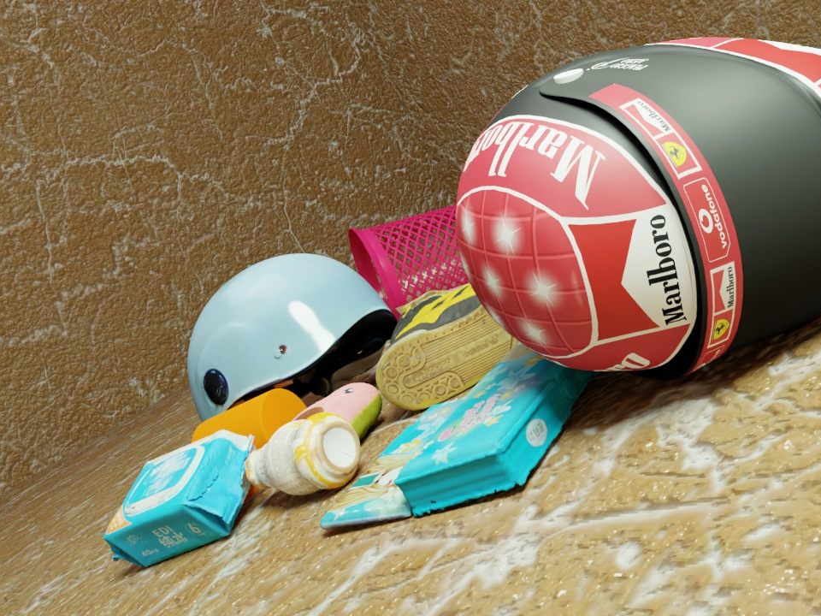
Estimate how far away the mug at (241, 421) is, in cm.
78.3
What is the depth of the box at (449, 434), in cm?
58.7
